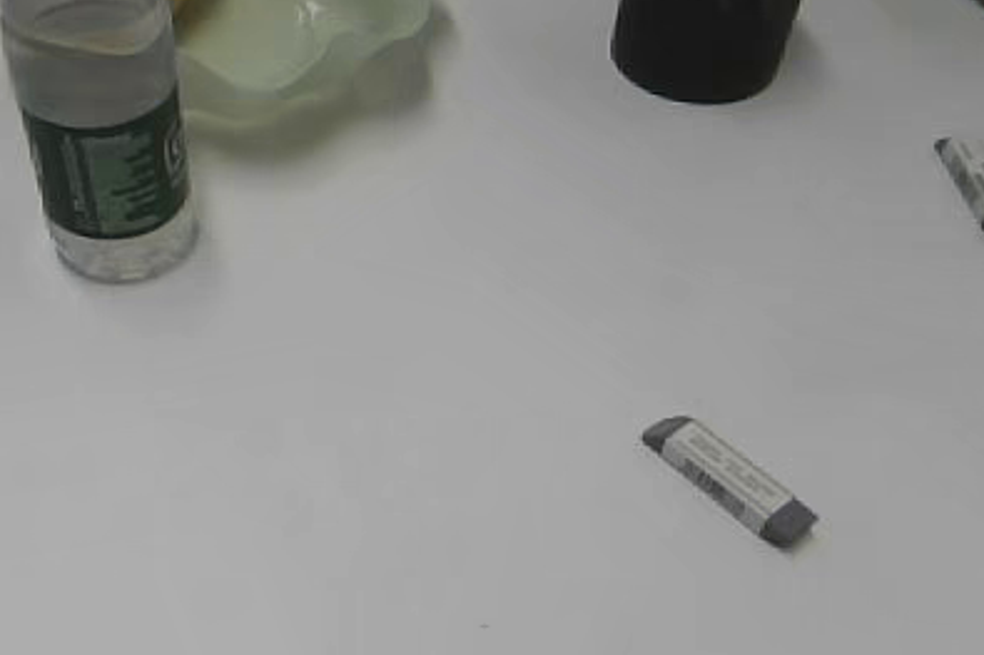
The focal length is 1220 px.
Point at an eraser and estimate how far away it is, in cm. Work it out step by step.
Position in the image: (753, 499)
Opposite edges: (662, 423), (804, 537)
Size in pixels = √((804 − 662)² + (537 − 423)²) = 182 px
True size ≈ 6.2 cm
Depth = focal length × true size ÷ size in pixels = 1220 × 6.2 ÷ 182 = 41.6 cm
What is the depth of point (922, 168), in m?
0.533
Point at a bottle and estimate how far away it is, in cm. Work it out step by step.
Position in the image: (83, 8)
Opposite edges: (24, 116), (178, 97)
Size in pixels = √((178 − 24)² + (116 − 97)²) = 155 px
True size ≈ 5.5 cm
Depth = focal length × true size ÷ size in pixels = 1220 × 5.5 ÷ 155 = 43.3 cm
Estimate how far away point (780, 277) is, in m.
0.492
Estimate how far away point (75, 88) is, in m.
0.424
